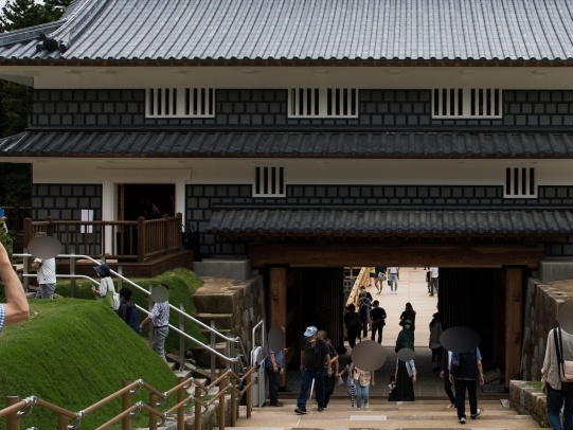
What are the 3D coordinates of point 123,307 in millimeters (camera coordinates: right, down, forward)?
(-2682, 1553, 16452)

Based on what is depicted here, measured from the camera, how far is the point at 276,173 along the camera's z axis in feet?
78.7

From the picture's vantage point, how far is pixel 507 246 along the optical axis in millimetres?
22415

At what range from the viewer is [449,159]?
22.7 meters

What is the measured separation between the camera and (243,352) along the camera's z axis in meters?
20.9

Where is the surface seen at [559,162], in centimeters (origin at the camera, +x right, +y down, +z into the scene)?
(670, -130, 2274)

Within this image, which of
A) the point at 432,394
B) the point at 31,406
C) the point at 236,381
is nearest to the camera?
the point at 31,406

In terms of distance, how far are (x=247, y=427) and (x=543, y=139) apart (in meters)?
12.1

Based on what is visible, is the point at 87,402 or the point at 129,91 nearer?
the point at 87,402

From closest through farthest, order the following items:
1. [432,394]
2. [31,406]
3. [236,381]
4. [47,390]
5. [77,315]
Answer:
[31,406] → [47,390] → [77,315] → [236,381] → [432,394]

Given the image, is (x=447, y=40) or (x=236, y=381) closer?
(x=236, y=381)

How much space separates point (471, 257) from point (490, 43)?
227 inches

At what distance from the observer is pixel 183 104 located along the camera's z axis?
81.3ft

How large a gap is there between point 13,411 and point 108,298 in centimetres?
966

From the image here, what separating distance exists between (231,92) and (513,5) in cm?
854

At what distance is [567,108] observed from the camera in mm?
23583

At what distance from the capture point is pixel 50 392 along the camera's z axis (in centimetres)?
1093

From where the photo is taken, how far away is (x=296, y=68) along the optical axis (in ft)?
78.6

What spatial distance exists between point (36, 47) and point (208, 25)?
4.54 m

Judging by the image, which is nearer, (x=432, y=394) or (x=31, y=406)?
(x=31, y=406)

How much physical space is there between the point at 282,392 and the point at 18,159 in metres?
8.42

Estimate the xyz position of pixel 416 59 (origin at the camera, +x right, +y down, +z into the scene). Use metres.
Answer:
(3.17, -3.78, 22.96)

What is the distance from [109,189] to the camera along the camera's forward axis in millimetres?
24558
